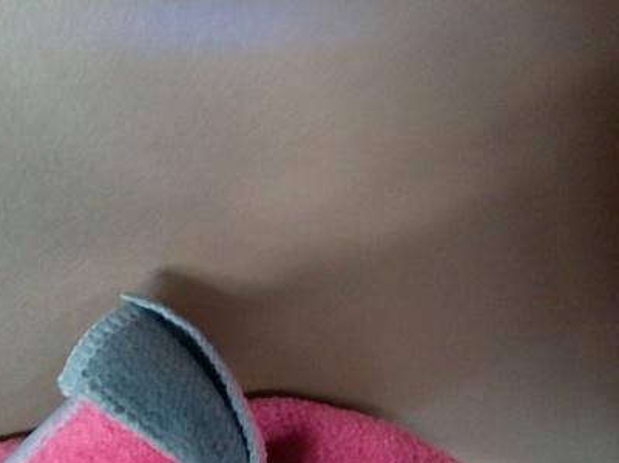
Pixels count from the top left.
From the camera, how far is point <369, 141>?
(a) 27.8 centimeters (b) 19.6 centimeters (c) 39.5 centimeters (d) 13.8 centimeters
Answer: (d) 13.8 centimeters
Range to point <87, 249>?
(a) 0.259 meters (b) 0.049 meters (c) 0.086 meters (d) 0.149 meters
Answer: (d) 0.149 meters
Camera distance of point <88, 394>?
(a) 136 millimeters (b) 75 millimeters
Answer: (a) 136 millimeters
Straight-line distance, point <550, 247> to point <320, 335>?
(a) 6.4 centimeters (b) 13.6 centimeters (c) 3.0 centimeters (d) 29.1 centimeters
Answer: (a) 6.4 centimeters
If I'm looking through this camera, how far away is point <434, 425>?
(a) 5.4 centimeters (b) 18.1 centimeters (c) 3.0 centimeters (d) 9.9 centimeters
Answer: (b) 18.1 centimeters
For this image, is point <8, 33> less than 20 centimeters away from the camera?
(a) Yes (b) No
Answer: (a) Yes
